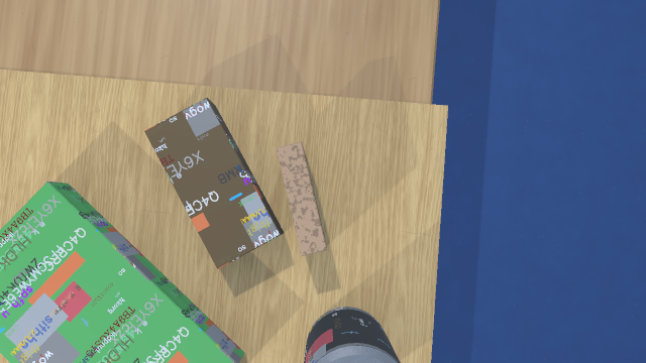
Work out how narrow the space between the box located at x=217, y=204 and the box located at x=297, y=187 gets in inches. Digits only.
0.5

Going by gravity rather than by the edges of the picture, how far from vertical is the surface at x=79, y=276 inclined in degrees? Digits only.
90

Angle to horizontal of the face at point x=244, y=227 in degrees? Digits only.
0

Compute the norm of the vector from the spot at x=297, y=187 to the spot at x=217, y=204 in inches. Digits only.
2.5

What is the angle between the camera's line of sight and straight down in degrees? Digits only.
4

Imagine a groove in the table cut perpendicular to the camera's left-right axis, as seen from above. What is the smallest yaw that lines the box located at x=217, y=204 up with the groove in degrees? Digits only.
29

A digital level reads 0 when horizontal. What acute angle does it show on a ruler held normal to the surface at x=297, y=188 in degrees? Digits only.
90

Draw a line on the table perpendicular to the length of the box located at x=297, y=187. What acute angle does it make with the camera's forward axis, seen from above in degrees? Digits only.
77

